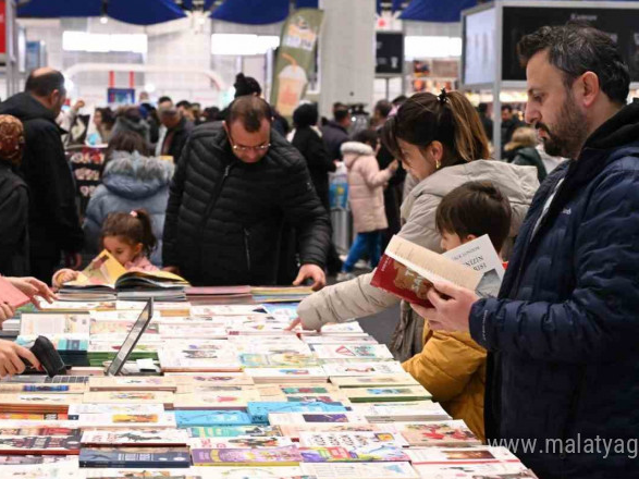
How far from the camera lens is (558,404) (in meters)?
2.23

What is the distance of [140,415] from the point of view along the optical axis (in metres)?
2.44

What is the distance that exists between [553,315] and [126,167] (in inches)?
200

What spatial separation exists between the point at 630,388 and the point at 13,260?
3.42 meters

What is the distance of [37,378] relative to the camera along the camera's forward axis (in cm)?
280

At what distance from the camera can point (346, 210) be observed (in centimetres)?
1215

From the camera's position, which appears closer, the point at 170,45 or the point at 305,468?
the point at 305,468

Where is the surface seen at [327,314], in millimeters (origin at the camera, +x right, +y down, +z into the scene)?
(23, 227, 3353)

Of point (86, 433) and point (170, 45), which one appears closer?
point (86, 433)

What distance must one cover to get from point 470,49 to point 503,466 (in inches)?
224

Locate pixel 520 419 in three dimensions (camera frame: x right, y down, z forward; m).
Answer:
(0.42, 0.38, 2.31)

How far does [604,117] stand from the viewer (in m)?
2.23

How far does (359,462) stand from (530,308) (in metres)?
0.45

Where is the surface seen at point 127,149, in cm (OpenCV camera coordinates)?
(-147, -69, 840)

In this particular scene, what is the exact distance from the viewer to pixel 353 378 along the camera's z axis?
2.85m

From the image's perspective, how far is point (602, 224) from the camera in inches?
82.0

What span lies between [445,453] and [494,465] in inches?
4.5

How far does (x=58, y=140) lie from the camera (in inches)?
222

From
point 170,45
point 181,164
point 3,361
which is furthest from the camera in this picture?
point 170,45

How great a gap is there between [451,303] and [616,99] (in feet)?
1.76

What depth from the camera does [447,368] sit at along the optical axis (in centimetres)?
293

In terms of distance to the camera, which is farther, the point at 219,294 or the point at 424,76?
the point at 424,76

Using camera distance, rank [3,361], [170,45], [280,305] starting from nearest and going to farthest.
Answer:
[3,361]
[280,305]
[170,45]
